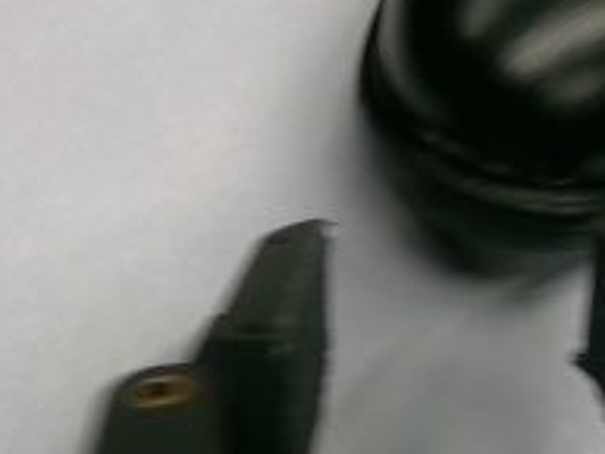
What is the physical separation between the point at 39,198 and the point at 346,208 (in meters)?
0.065

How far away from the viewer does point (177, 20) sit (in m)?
0.179

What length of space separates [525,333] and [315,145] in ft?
0.205

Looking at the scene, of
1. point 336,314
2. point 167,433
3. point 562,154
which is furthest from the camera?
point 336,314

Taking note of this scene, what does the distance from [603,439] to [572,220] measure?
5.0 cm

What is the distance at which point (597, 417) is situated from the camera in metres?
0.118

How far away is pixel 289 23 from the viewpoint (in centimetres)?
17.6

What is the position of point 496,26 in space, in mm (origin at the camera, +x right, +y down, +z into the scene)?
(32, -33, 107)

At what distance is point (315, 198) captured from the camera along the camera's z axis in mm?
148

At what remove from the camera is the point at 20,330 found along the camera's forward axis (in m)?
0.138

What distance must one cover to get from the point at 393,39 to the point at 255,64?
77mm

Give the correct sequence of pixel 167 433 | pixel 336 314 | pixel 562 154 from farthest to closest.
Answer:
pixel 336 314
pixel 562 154
pixel 167 433

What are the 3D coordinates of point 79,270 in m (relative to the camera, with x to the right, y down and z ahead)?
(-0.044, 0.009, 0.144)

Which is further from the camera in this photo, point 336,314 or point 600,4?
point 336,314

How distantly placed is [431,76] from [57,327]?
8.5 cm

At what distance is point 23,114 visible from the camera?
0.166 metres

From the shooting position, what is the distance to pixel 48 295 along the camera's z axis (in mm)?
141

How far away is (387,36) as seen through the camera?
0.100 m

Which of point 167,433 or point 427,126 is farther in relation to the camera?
point 427,126

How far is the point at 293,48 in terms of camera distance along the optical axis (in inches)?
6.74

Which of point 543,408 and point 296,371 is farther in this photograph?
point 543,408

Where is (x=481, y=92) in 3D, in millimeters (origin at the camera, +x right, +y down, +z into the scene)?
(29, -22, 106)
